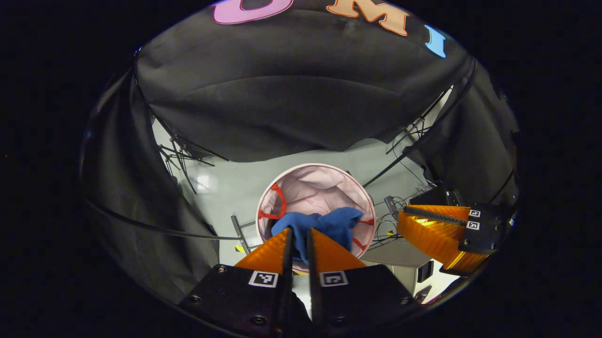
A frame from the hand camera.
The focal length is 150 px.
Input: At what distance from the camera does the grey floor seen at (225, 183) appear?
Output: 893 millimetres
Input: How far is the surface at (301, 65) from me, looking through this camera?
Output: 380 millimetres
Input: Check whether the surface at (189, 204) lies at a greater depth than the surface at (390, 188).
Output: no
Input: the surface at (360, 166) vs the surface at (210, 214), which is further away
Output: the surface at (360, 166)
Input: Less than 800 millimetres from the camera: is that where the surface at (366, 119) is?
Output: yes
